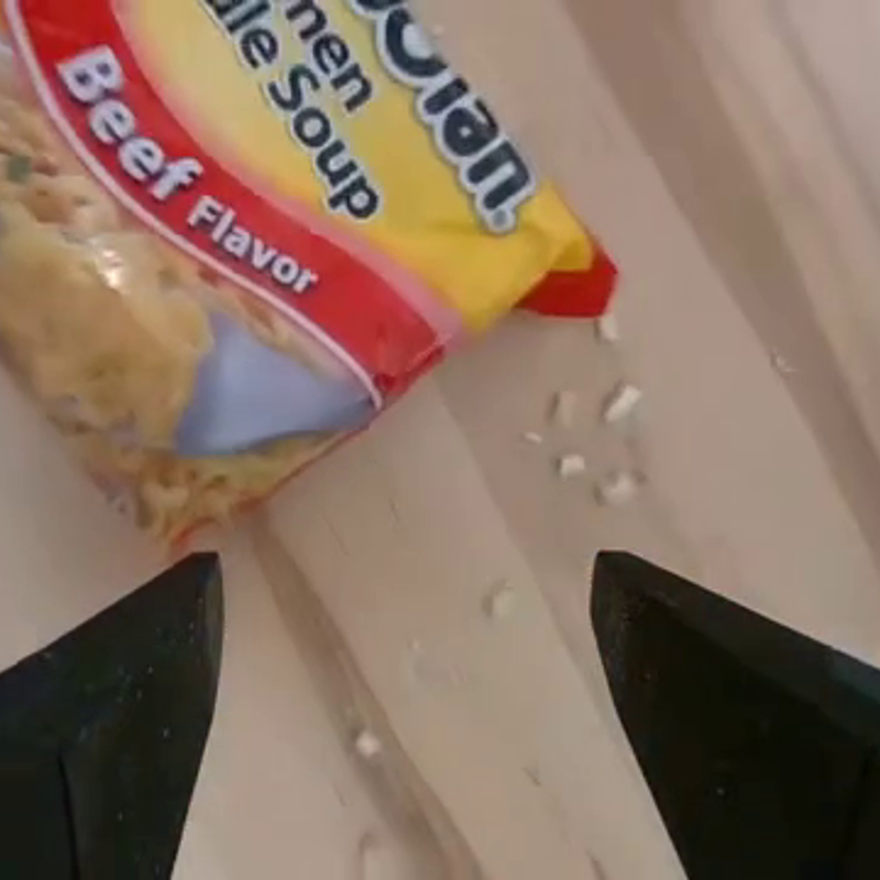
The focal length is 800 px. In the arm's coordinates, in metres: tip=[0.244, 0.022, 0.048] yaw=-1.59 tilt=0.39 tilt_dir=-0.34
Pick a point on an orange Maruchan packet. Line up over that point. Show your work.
Orange Maruchan packet: pixel (216, 199)
Spot straight below the gripper: (356, 531)
Gap right in the picture: about -0.029 m
Gap up in the picture: about 0.059 m
Picture right, in the arm's axes = (cos(yaw), sin(yaw)) = (cos(-1.59), sin(-1.59)) = (-0.019, -1.000)
Picture up, in the arm's axes = (-sin(yaw), cos(yaw)) = (1.000, -0.019)
Move = gap right * picture right + gap up * picture up = -0.029 * (-0.019, -1.000) + 0.059 * (1.000, -0.019) = (0.060, 0.028) m
Target = tip + move = (0.244, 0.022) + (0.060, 0.028) = (0.304, 0.050) m
Distance to move = sqrt(0.060^2 + 0.028^2) = 0.066 m
Already lined up (within 0.02 m)? 0.066 >= 0.02, so no
